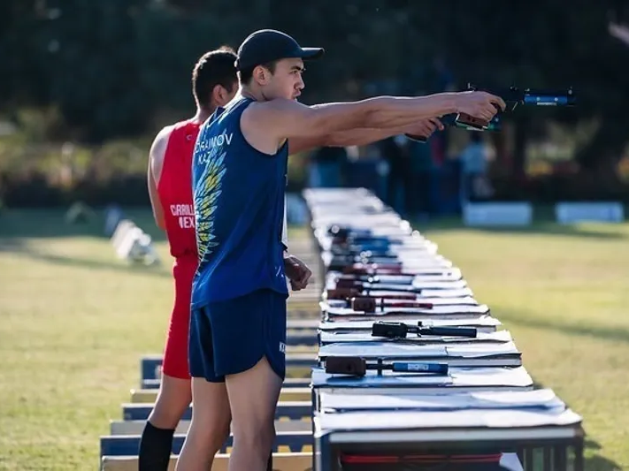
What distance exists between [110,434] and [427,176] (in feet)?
178

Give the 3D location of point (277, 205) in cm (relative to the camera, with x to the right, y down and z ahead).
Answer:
(-14, -11, 1115)

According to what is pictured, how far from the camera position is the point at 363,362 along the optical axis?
34.9ft

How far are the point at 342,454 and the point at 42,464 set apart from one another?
693 centimetres

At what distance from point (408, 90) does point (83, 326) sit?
1855 inches

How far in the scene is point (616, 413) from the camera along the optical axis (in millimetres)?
19558

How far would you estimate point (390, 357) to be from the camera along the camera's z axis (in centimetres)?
1128

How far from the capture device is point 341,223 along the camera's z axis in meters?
26.7

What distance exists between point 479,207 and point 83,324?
37.3 meters

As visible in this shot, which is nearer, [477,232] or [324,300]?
[324,300]

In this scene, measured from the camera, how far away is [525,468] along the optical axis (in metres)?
11.3

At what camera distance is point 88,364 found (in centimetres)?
2491

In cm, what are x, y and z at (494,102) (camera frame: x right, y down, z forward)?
(70, -52, 1126)

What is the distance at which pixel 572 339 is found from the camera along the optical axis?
27.2 m

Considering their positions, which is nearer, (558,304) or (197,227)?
(197,227)

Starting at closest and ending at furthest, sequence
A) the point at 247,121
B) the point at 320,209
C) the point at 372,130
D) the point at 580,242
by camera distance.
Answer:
the point at 247,121 → the point at 372,130 → the point at 320,209 → the point at 580,242

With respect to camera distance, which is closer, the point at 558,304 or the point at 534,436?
the point at 534,436

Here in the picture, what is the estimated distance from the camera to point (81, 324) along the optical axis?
101 feet

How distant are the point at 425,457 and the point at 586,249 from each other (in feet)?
131

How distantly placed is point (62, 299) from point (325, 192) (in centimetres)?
558

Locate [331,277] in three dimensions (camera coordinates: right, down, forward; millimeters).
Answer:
(98, 247, 16937)

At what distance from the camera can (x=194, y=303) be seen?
11.2 metres

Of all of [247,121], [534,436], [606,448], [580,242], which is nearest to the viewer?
[534,436]
